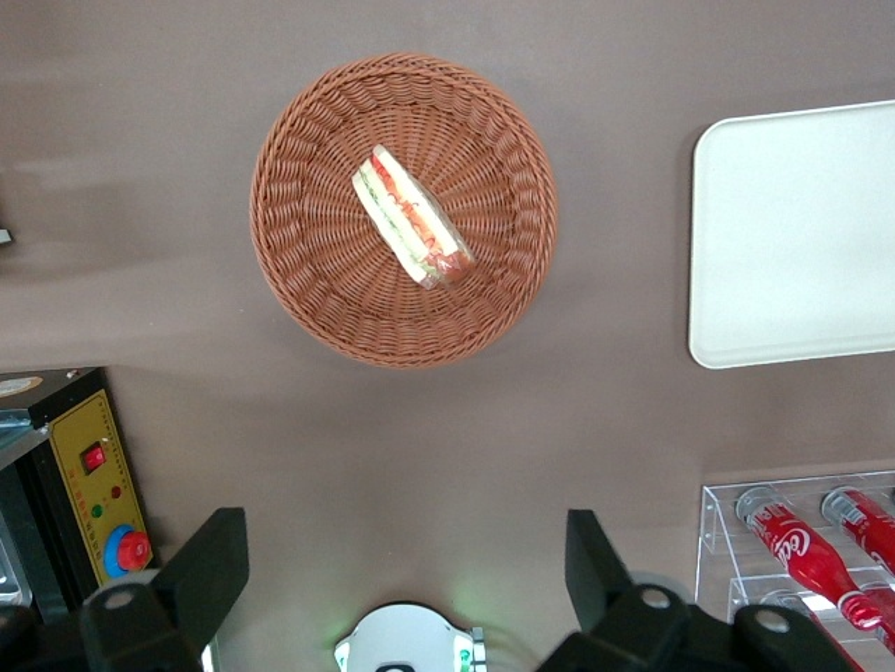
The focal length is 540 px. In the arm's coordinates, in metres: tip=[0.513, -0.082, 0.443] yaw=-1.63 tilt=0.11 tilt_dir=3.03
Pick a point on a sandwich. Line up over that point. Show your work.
Sandwich: at (410, 220)
Going straight down, the gripper lands at: (439, 282)
Gap right in the image ≈ -0.021 m
Gap up in the image ≈ 0.069 m
Image right, in the arm's axes = (cos(yaw), sin(yaw)) = (cos(-1.63), sin(-1.63)) = (-0.059, -0.998)
Image up, in the arm's axes = (-sin(yaw), cos(yaw)) = (0.998, -0.059)
Move = gap right · image right + gap up · image up = -0.021 · (-0.059, -0.998) + 0.069 · (0.998, -0.059) = (0.070, 0.017) m
New position = tip + move = (0.513, -0.082) + (0.070, 0.017) = (0.583, -0.065) m
Length of the move = √(0.070² + 0.017²) = 0.072 m
Lined up before the move (within 0.02 m)? 0.072 ≥ 0.02, so no
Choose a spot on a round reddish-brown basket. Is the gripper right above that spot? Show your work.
Round reddish-brown basket: at (309, 266)
Going straight down, the gripper lands at: (439, 282)
Gap right in the image ≈ -0.134 m
Gap up in the image ≈ 0.018 m
Image right, in the arm's axes = (cos(yaw), sin(yaw)) = (cos(-1.63), sin(-1.63)) = (-0.059, -0.998)
Image up, in the arm's axes = (-sin(yaw), cos(yaw)) = (0.998, -0.059)
Move = gap right · image right + gap up · image up = -0.134 · (-0.059, -0.998) + 0.018 · (0.998, -0.059) = (0.026, 0.133) m
New position = tip + move = (0.513, -0.082) + (0.026, 0.133) = (0.539, 0.051) m
Length of the move = √(0.026² + 0.133²) = 0.136 m
Lined up (within 0.02 m)? 0.136 ≥ 0.02, so no
